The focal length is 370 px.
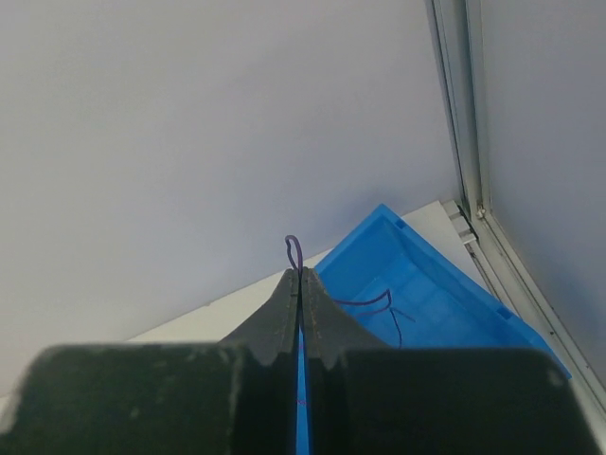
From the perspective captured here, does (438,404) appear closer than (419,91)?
Yes

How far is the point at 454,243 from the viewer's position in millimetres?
487

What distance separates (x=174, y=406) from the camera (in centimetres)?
3.0

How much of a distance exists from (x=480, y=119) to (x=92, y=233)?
0.43 meters

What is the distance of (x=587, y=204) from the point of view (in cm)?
25.0

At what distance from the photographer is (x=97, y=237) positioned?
42.6 centimetres

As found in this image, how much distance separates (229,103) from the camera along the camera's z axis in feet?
1.06

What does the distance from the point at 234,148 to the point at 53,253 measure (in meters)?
0.26

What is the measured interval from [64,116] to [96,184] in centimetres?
8.1

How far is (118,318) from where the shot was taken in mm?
599

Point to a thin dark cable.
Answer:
[294,250]

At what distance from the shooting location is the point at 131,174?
363 mm

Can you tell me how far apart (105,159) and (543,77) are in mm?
354

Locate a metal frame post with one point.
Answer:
(464,142)

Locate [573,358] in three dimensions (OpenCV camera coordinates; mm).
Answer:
(303, 142, 411)

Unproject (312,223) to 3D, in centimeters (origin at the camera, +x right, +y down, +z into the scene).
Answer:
(1.2, -1.3, 50.0)

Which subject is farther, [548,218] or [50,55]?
[548,218]

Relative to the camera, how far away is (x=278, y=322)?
9.0cm

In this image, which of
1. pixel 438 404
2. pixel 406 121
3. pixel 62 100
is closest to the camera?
pixel 438 404
